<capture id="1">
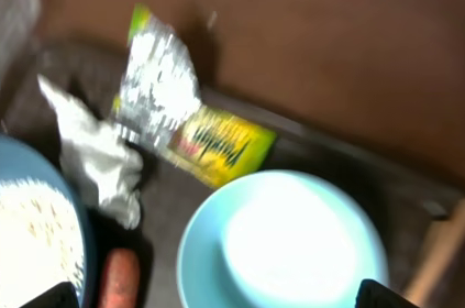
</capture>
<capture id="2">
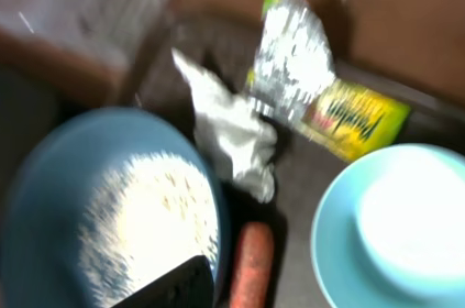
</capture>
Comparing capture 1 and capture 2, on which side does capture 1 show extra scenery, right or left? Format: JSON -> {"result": "right"}
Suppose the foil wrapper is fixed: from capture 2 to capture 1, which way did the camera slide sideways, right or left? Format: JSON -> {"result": "right"}
